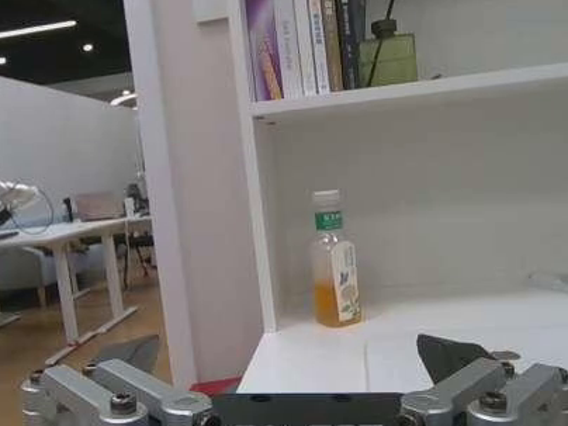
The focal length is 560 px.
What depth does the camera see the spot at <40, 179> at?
about 546.4 cm
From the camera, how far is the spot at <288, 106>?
about 80.1 cm
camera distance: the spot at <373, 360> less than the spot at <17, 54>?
yes
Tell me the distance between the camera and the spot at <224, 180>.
about 107.8 cm
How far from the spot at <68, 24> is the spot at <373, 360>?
about 727.5 cm
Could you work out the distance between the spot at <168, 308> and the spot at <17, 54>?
about 711.9 cm
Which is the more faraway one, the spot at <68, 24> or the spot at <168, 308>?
the spot at <68, 24>
